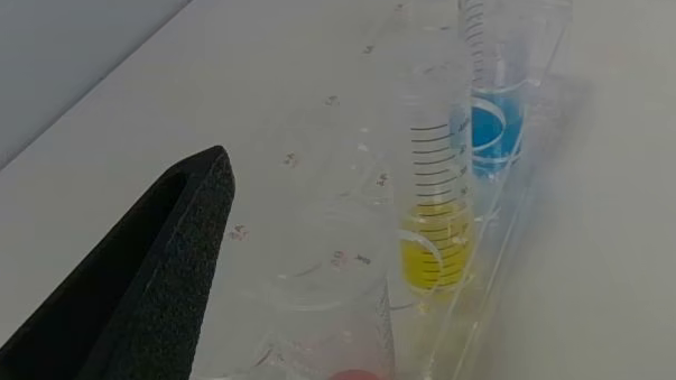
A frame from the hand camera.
> the camera and pixel (272, 212) more than 20in apart? True or false?
false
> Is pixel (306, 209) farther from the camera than pixel (396, 61), or is it the other way around? Answer in a sentence.
Pixel (396, 61) sits farther back.
> Assess if pixel (456, 346) is at a larger distance from the camera than pixel (547, 104). True or false?
false
> Range to pixel (637, 253)? Answer in a sentence.
Its depth is about 12.1in.
